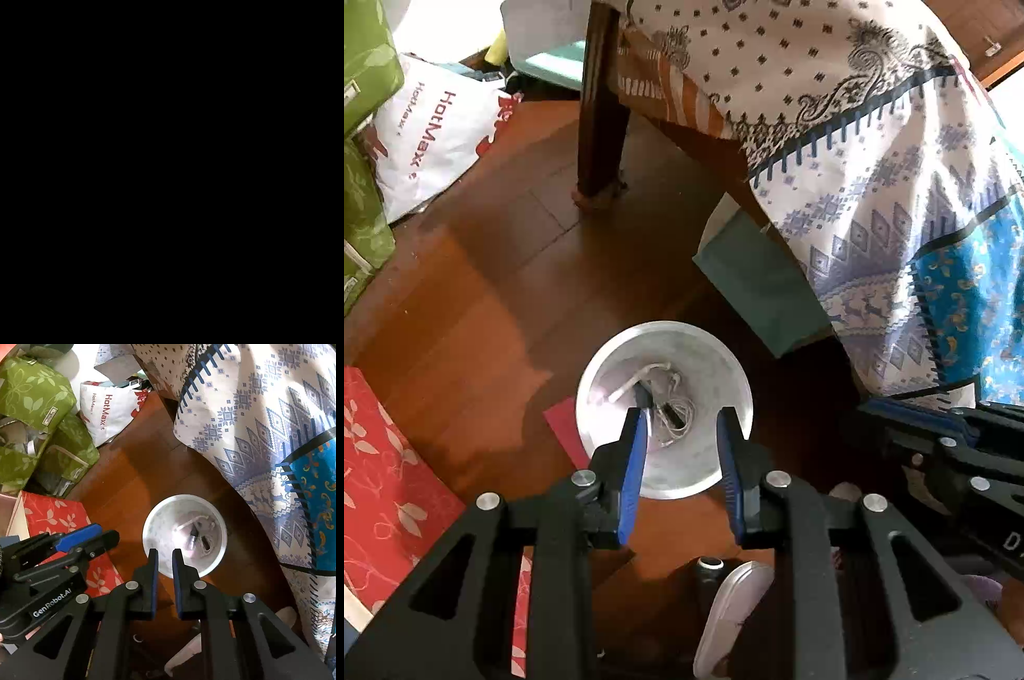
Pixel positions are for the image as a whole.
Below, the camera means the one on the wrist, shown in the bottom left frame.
the white HotMax shopping bag near (107,411) distance from viewpoint (centimeters)	54.0
depth at the dark spray bottle near (194,537) (centimeters)	47.6
far object the spot at pixel (125,539) vs the spot at pixel (276,513)	spot at pixel (125,539)
dist the dark spray bottle near (194,537) to the spot at pixel (281,513) (centimeters)	35.4
